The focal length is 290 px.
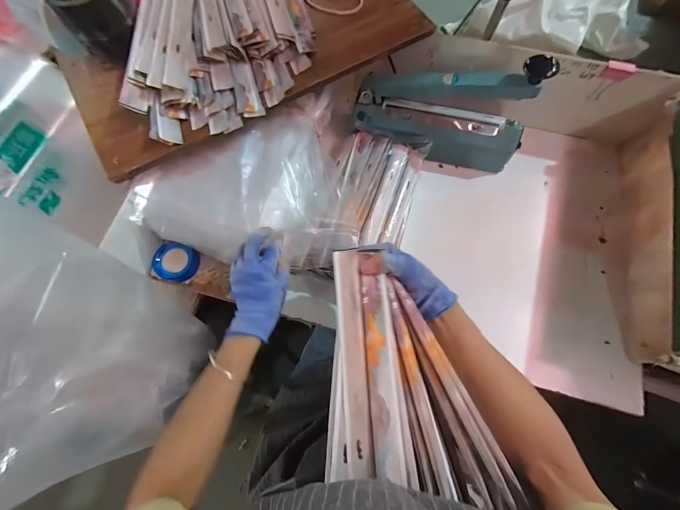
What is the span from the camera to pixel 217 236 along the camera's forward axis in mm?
439

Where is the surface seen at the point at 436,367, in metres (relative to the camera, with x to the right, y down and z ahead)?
(0.100, 0.118, 0.302)

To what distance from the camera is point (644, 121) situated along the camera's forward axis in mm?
510

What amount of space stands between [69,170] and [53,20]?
0.42 meters

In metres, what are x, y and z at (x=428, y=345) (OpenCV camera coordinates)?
(0.094, 0.097, 0.308)

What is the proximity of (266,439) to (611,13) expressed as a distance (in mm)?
2047

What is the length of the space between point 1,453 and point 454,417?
437mm

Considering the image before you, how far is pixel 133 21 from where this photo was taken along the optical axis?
42.4 centimetres

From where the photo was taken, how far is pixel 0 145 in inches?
25.64

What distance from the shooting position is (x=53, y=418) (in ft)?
1.02

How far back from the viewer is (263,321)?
385mm

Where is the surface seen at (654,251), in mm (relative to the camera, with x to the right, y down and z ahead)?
(508, -6, 466)

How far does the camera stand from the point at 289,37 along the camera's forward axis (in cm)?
44.8

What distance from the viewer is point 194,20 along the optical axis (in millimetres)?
447

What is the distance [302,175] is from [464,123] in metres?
0.31

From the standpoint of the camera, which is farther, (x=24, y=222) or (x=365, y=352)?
(x=24, y=222)

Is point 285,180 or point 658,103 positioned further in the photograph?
point 658,103

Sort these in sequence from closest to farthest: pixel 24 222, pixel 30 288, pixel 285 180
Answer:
pixel 30 288
pixel 285 180
pixel 24 222

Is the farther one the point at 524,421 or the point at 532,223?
the point at 532,223

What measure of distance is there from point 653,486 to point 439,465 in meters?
0.92

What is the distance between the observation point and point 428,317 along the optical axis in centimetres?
34.8

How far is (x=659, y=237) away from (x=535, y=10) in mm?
1282

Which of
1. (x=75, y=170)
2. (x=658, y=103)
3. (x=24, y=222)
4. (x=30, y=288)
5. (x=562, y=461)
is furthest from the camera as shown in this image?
(x=75, y=170)
